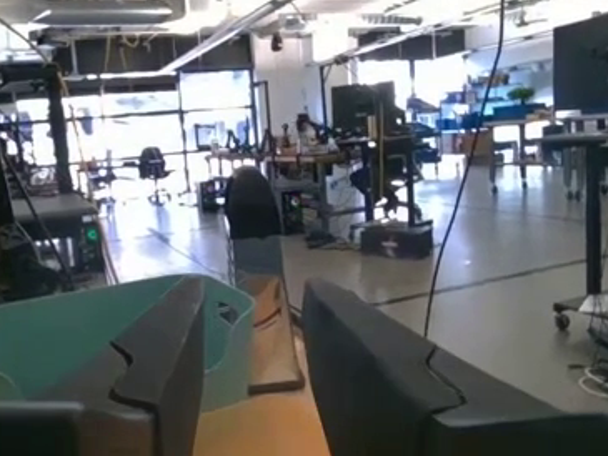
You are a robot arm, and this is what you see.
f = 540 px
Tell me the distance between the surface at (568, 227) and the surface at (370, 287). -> Approx. 7.6 feet
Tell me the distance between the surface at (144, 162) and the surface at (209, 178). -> Approx. 2.2 feet
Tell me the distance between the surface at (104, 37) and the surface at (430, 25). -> Approx. 11.2 feet
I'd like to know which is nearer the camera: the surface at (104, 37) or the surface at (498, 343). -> The surface at (498, 343)
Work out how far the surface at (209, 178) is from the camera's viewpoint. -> Approx. 17.8 feet
